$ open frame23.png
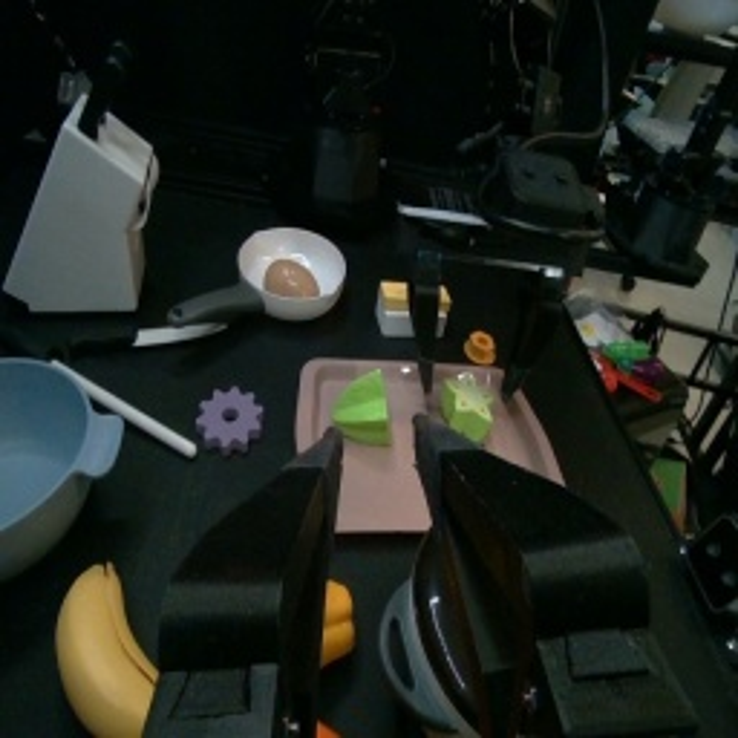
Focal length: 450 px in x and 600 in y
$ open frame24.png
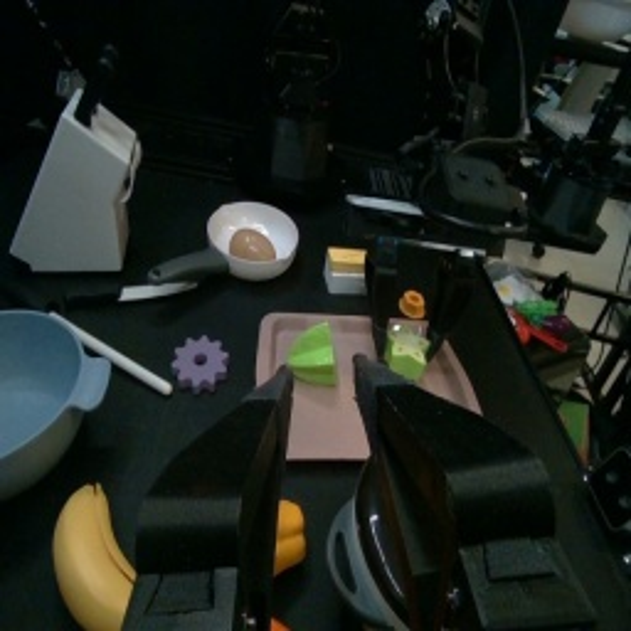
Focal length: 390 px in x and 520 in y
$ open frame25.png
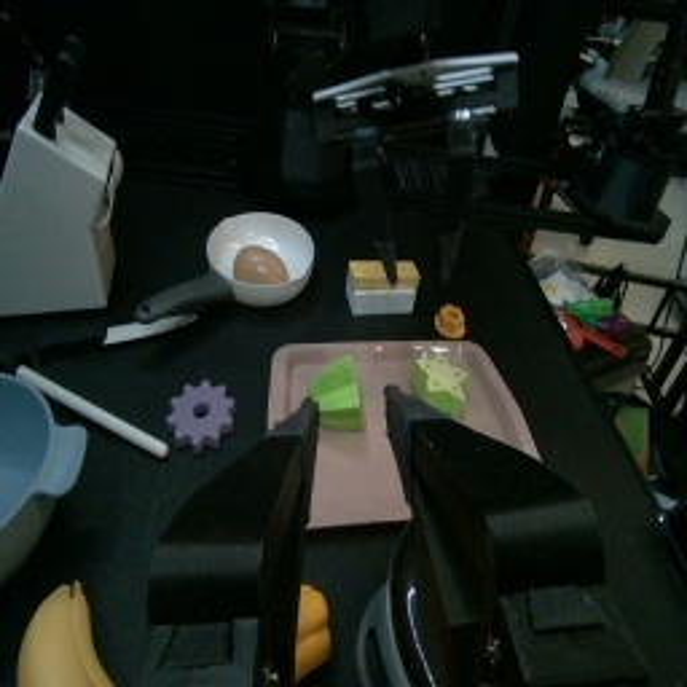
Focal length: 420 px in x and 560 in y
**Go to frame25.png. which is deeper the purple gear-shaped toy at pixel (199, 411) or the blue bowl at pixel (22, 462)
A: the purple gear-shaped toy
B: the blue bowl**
A

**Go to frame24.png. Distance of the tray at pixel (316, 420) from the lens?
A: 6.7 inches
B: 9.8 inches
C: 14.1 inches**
C

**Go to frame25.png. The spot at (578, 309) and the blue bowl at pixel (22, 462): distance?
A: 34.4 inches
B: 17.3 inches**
A

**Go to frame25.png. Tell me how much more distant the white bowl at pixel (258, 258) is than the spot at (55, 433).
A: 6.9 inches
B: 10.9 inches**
A

